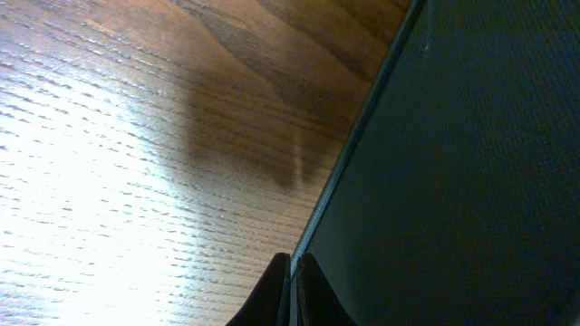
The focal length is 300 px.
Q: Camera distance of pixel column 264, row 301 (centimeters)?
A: 6.3 centimeters
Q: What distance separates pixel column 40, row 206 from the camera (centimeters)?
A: 9.4 centimeters
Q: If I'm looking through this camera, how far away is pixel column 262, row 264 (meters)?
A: 0.128 meters
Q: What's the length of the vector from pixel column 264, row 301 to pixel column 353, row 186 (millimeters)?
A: 69 millimeters
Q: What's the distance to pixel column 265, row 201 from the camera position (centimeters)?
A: 11.7 centimeters
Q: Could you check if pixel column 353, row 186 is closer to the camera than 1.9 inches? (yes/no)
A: no
